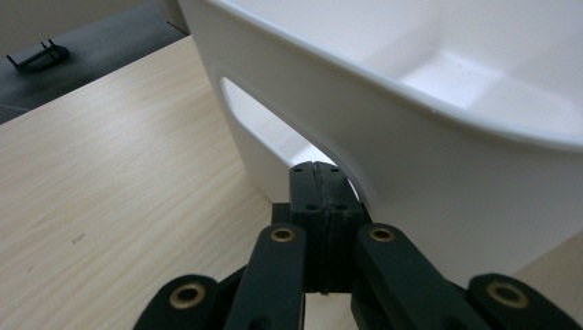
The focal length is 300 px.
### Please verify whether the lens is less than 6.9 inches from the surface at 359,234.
Yes.

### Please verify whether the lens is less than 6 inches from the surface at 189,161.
No.

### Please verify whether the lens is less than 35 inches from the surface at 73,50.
No.

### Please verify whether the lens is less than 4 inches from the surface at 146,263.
No.

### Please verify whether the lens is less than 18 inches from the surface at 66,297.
Yes.

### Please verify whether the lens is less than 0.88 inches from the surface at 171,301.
No.

